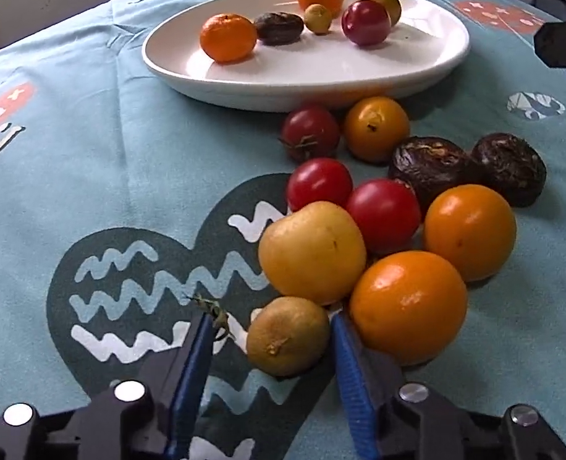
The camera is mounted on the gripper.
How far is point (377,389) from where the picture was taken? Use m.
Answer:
0.080m.
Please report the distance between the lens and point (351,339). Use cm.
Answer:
10.4cm.
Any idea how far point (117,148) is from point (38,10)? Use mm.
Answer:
956mm.
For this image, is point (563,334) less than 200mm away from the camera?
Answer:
Yes.
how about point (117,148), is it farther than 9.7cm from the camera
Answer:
Yes.
